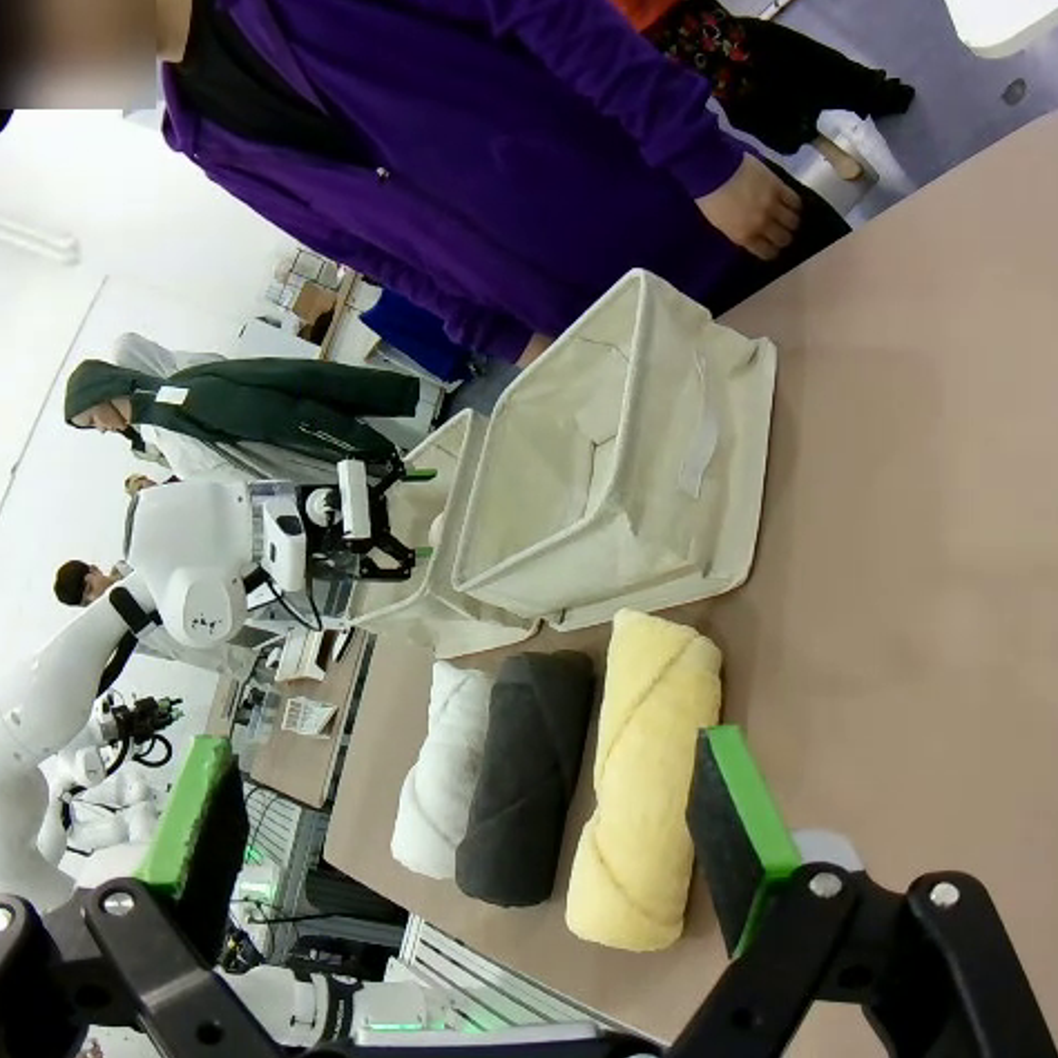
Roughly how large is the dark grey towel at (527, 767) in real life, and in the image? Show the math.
True size ≈ 21.1 cm
Endpoints: (497, 902), (553, 654)
Size in pixels = √((553 - 497)² + (902 - 654)²) = 254 px
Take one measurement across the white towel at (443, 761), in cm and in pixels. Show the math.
True size ≈ 20.9 cm
Endpoints: (419, 874), (464, 669)
Size in pixels = √((464 - 419)² + (874 - 669)²) = 210 px
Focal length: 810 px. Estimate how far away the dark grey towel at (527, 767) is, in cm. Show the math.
Distance from the camera = focal length · true size / size in pixels = 810 · 21.1 / 254 = 67.3 cm
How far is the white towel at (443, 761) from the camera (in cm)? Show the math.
Distance from the camera = focal length · true size / size in pixels = 810 · 20.9 / 210 = 80.6 cm
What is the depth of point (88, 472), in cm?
540.7
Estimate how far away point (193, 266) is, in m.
4.837
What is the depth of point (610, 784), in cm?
50.4
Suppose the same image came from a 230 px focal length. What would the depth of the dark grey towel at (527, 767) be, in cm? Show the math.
Distance from the camera = focal length · true size / size in pixels = 230 · 21.1 / 254 = 19.1 cm
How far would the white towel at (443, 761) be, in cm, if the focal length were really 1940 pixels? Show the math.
Distance from the camera = focal length · true size / size in pixels = 1940 · 20.9 / 210 = 193.1 cm
